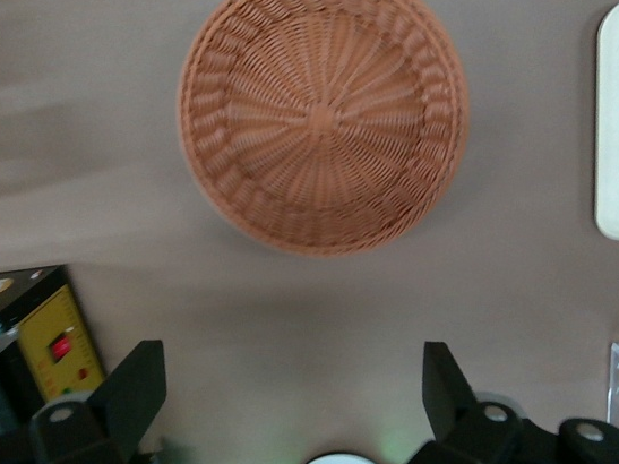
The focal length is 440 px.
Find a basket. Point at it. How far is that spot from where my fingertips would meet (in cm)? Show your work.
Where the fingertips would meet: at (297, 348), depth ≈ 16.3 cm
Basket: at (323, 93), depth ≈ 47.7 cm
Ahead = object depth - fingertip depth = 47.7 - 16.3 = 31.4 cm
Right of the fingertips ≈ 0.4 cm
Down from the fingertips ≈ -17.6 cm
Total distance = sqrt(ahead^2 + right^2 + down^2) = sqrt(31.4^2 + 0.4^2 + (-17.6)^2) = 36.0 cm
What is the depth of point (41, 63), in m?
0.488
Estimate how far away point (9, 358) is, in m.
0.471
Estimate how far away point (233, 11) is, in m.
0.416
